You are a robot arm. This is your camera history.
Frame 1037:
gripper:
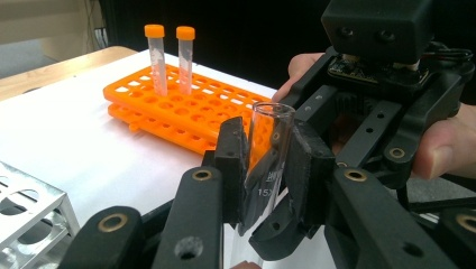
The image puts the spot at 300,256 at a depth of 9 inches.
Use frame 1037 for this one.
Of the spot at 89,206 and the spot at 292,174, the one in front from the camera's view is the spot at 292,174.
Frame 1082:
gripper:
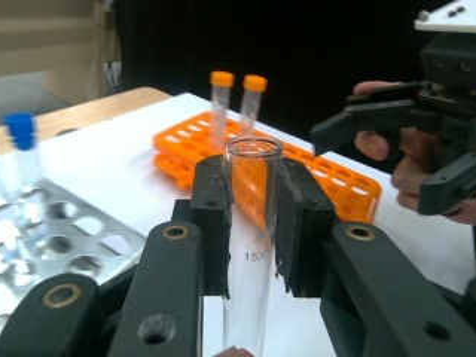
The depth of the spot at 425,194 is 7 inches.
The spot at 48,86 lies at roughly 78 inches from the camera.
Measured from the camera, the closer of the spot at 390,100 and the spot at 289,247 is the spot at 289,247.
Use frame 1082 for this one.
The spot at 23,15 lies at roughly 51 inches from the camera.
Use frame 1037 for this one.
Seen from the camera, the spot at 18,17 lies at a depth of 48 inches.
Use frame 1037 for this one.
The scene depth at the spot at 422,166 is 4 inches.
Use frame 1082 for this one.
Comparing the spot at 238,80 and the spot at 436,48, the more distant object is the spot at 238,80.
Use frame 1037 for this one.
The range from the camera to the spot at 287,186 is 4 inches.
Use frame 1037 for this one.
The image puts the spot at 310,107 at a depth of 5 inches.
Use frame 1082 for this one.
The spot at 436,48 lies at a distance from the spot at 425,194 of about 5 inches.
